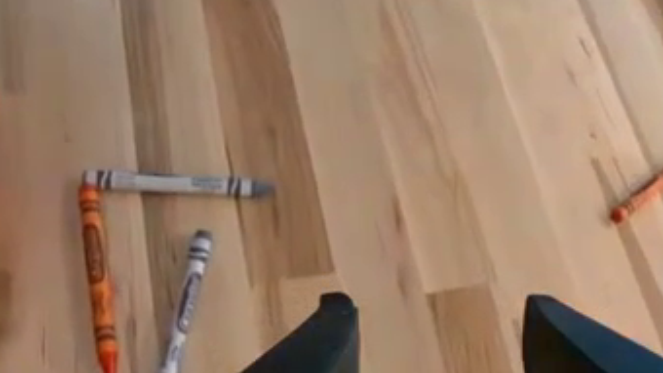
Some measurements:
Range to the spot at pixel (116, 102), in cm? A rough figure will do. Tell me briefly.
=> Around 34 centimetres.
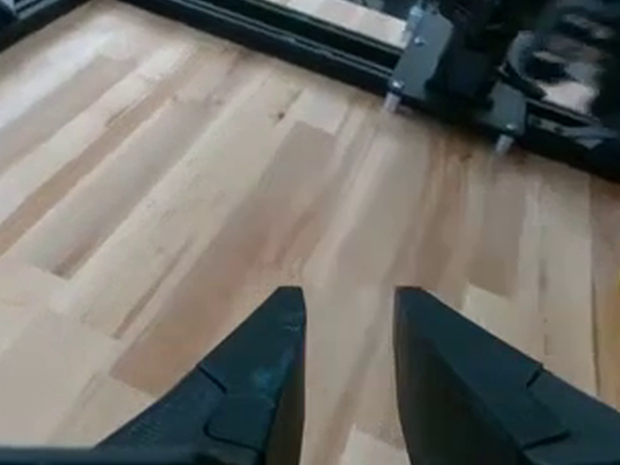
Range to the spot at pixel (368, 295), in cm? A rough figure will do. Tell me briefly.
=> Around 43 centimetres.
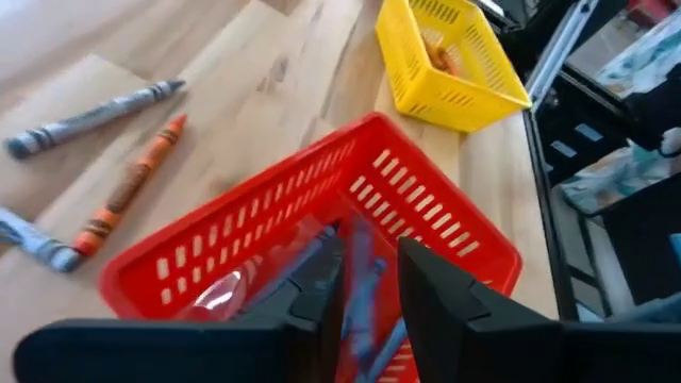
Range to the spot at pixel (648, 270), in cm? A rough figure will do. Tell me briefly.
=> Around 173 centimetres.
